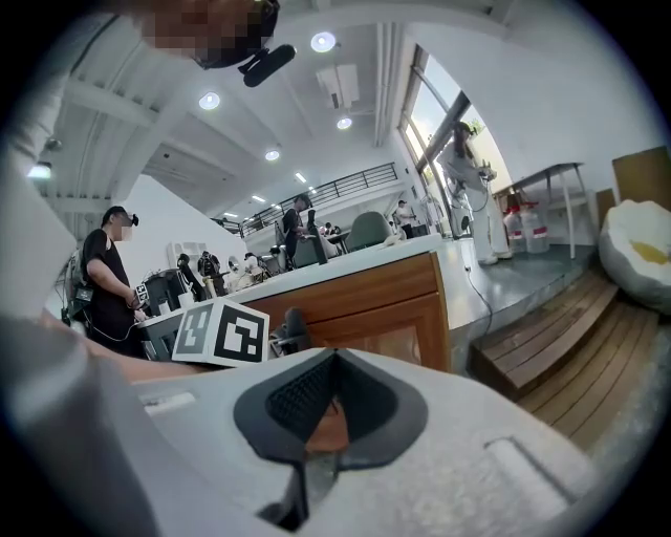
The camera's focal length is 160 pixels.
how much further is the spot at pixel (233, 156) than the spot at pixel (286, 386) from the cam 4.0 m
The spot at pixel (240, 216) vs the spot at pixel (333, 253): how much deeper into the scene is the first? 4.2 m
Order the spot at pixel (402, 357) and the spot at pixel (217, 246) by distance to the camera: which is closest? the spot at pixel (402, 357)
